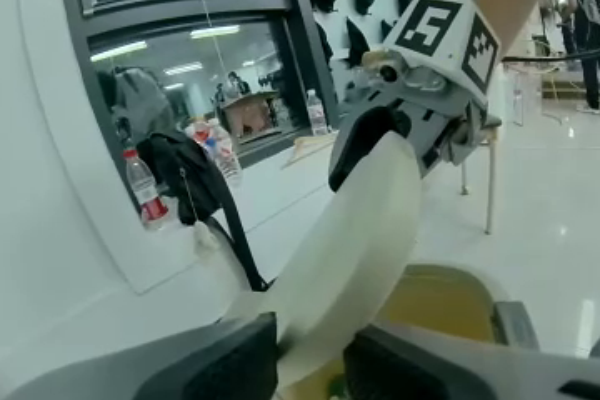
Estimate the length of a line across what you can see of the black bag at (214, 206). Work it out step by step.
Physical span: about 13.5 cm
Edges: (187, 224), (231, 197)
Span in pixels = sqrt((231 - 187)^2 + (224 - 197)^2) = 52 px
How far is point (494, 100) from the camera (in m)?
1.590
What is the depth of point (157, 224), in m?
0.622
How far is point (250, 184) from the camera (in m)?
0.818
